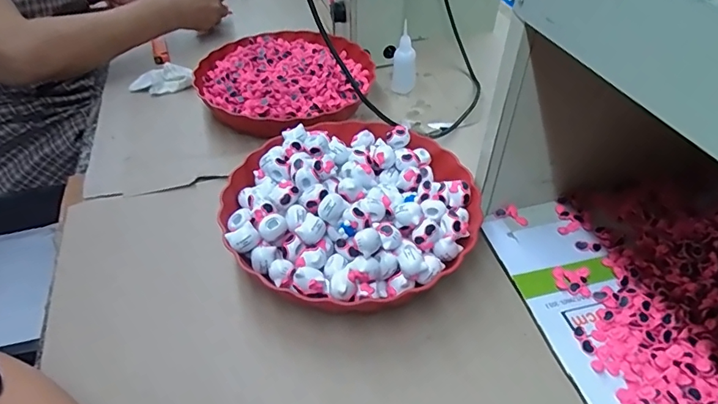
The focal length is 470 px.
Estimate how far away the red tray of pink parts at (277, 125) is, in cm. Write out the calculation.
Edges: (200, 98), (371, 57)
Actual size: about 24.4 cm
Apparent size = sqrt((371 - 200)^2 + (98 - 57)^2) = 176 px
Distance = focal length * actual size / apparent size = 470 * 24.4 / 176 = 65.2 cm
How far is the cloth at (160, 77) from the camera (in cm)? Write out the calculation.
Edges: (129, 85), (193, 75)
Actual size: about 9.7 cm
Apparent size = sqrt((193 - 129)^2 + (85 - 75)^2) = 65 px
Distance = focal length * actual size / apparent size = 470 * 9.7 / 65 = 70.1 cm
